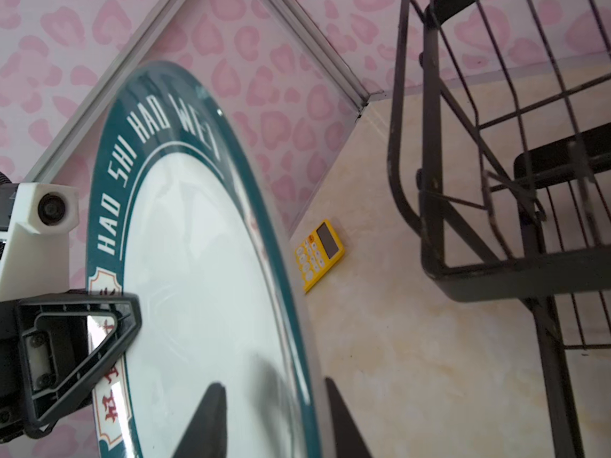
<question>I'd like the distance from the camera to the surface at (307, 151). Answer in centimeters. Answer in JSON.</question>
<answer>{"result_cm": 76.1}</answer>
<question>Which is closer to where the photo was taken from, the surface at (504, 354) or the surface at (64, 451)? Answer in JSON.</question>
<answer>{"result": "surface at (504, 354)"}</answer>
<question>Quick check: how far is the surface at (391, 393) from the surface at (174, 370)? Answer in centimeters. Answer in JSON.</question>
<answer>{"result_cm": 30.9}</answer>
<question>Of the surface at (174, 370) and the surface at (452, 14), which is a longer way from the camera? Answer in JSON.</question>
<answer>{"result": "surface at (452, 14)"}</answer>
